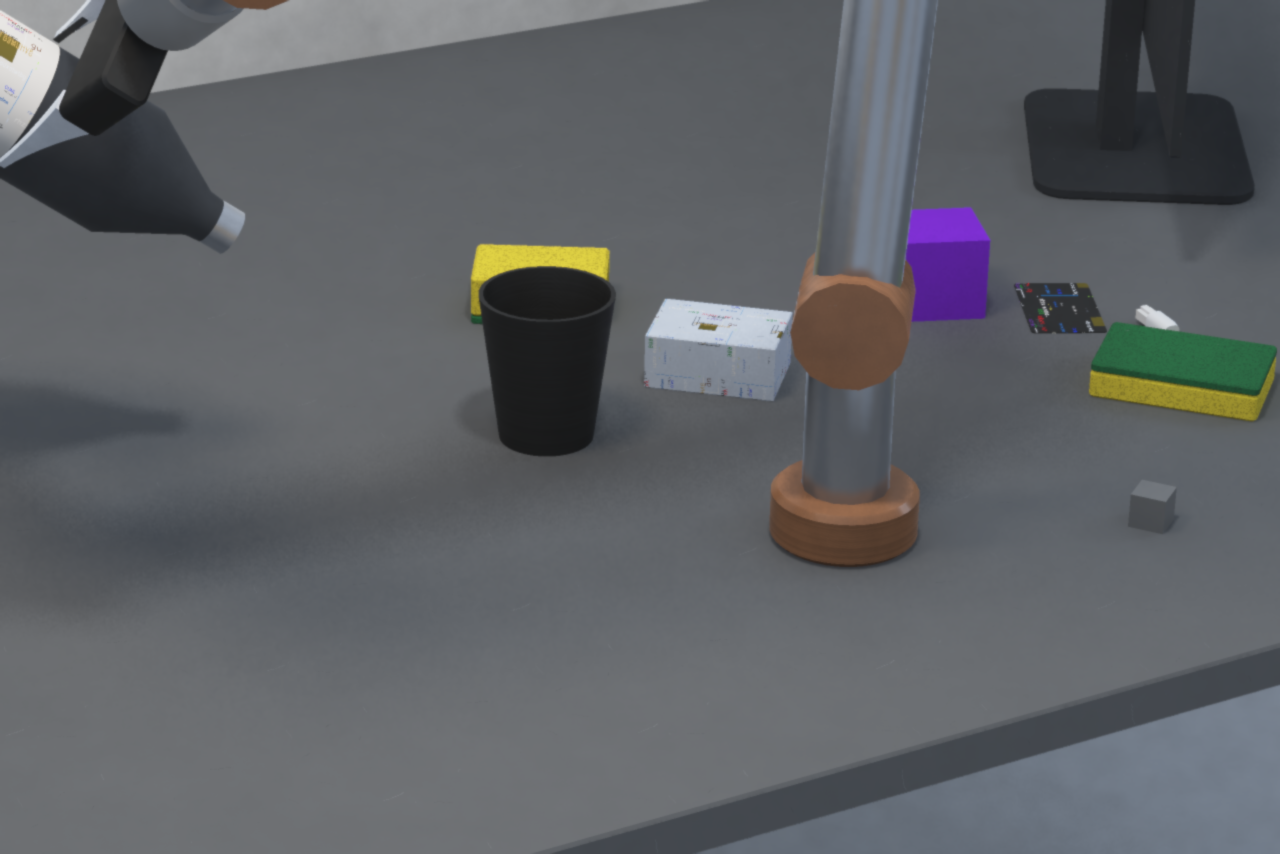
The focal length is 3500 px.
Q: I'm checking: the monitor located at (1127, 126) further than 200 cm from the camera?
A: yes
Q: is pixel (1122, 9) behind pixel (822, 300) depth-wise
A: yes
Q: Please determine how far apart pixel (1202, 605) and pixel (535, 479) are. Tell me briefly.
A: Around 43 cm.
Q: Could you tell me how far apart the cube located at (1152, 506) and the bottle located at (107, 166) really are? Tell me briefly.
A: About 68 cm, straight-line.
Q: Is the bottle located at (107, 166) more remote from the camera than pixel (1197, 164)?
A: no
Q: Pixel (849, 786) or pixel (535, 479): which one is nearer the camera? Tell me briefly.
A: It looks like pixel (849, 786) is nearer.
